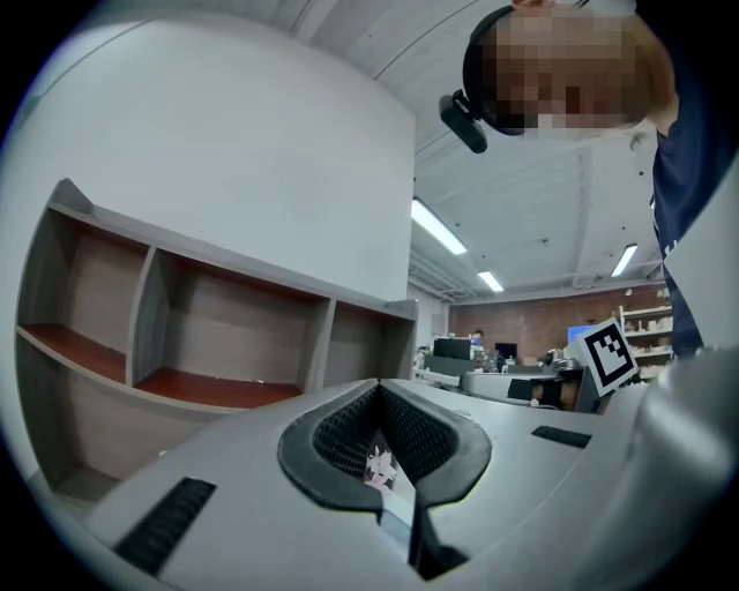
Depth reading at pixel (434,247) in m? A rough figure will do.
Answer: 3.0
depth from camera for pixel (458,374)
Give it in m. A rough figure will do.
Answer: 2.2
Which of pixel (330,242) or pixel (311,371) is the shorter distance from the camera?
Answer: pixel (311,371)
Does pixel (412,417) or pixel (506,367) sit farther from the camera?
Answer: pixel (506,367)
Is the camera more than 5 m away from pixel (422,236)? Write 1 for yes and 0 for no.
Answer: 0
